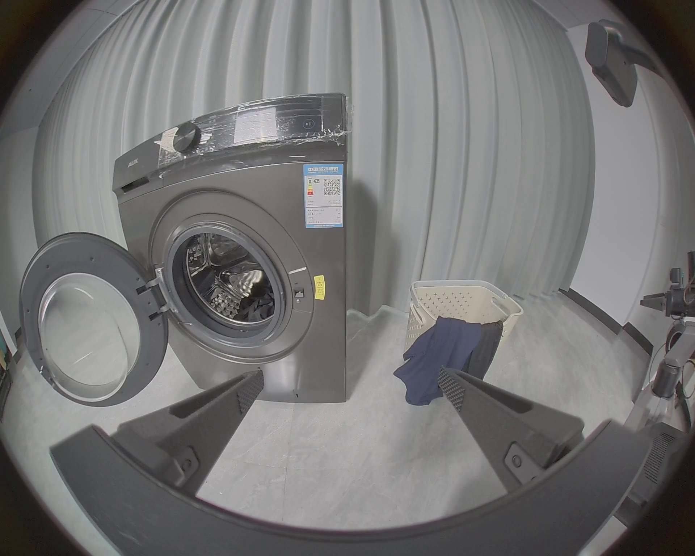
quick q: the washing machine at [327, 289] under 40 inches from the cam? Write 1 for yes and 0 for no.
1
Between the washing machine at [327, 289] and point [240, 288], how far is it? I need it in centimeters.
around 53.5 centimeters
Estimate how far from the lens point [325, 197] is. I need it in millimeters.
around 305 millimeters
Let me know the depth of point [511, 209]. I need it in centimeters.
around 83.1 centimeters
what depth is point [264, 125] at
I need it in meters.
around 0.241 meters
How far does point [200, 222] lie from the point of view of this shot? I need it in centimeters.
around 31.4 centimeters
